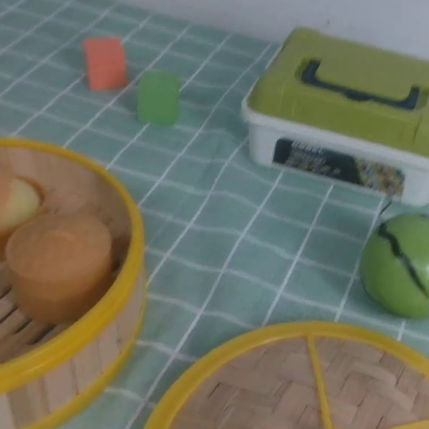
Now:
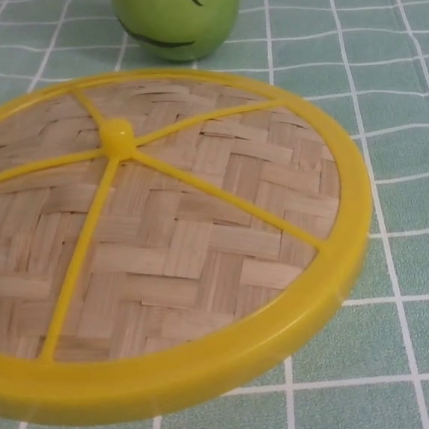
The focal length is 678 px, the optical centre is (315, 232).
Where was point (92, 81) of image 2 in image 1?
[323, 332]
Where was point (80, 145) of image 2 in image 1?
[303, 427]
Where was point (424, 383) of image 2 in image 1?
out of view
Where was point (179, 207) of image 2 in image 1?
out of view
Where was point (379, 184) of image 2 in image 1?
out of view
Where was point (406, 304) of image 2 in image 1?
out of view
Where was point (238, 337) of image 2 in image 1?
out of view
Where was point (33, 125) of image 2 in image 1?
[272, 377]
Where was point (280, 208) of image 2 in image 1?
out of view
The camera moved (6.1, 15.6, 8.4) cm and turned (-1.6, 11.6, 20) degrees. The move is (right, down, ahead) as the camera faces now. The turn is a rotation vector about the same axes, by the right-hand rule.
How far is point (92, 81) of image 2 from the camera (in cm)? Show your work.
Match in image 1: (323, 332)
Lens distortion: small
Corrected for the turn = (323, 332) rotated by (1.6, -11.6, -20) degrees = (218, 329)
Shift in y = 329 - 81 = 248 px
Pixels from centre = 329 - 232 = 97 px
Depth = (focal length * move down - pixels from centre * move ahead) / shift = (678 * 15.6 - 97 * 8.4) / 248 = (10576.8 - 814.8) / 248 = 9762 / 248 = 39.4 cm
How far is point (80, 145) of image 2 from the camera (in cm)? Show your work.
Match in image 1: (303, 427)
Lens distortion: small
Corrected for the turn = (303, 427) rotated by (1.6, -11.6, -20) degrees = (232, 426)
Shift in y = 426 - 145 = 281 px
Pixels from centre = 426 - 232 = 194 px
Depth = (focal length * move down - pixels from centre * move ahead) / shift = (678 * 15.6 - 194 * 8.4) / 281 = (10576.8 - 1629.6) / 281 = 8947.2 / 281 = 31.8 cm
